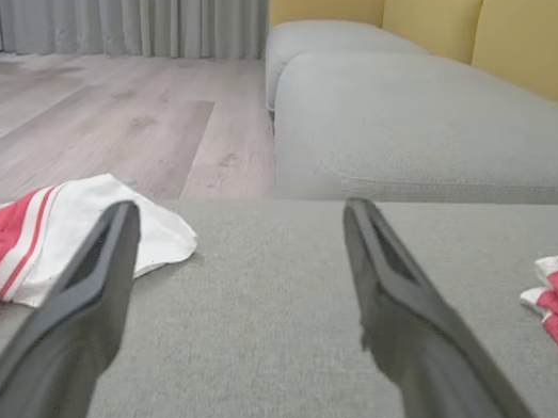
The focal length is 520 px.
what is distance of the spot at [194, 29] to the camera
a) 1.66 m
b) 3.60 m
c) 2.44 m
d) 1.13 m
-> b)
dist the spot at [366, 76] to the spot at [194, 29]?
a) 5.78 m
b) 2.74 m
-> b)
The spot at [250, 127] — depth?
a) 3.63 m
b) 2.07 m
-> b)
